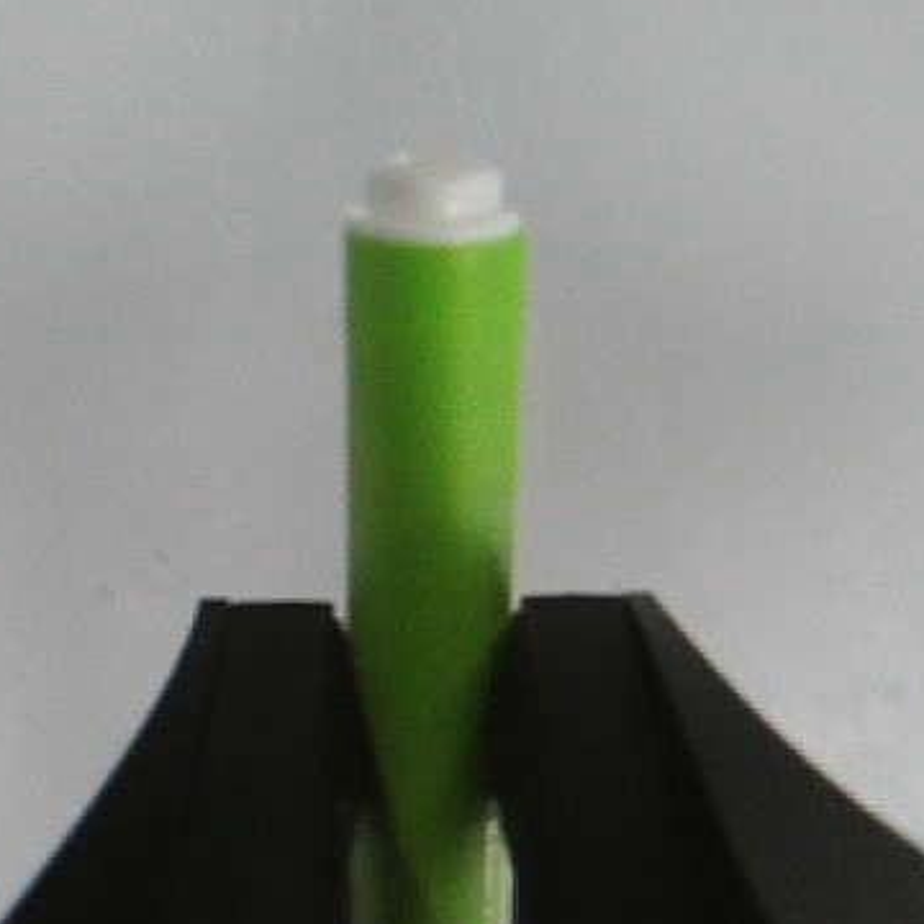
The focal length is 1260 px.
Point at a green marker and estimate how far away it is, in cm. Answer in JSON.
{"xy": [435, 245], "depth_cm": 9.4}
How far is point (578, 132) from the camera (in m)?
0.201
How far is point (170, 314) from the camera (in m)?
0.208
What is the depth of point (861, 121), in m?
0.196
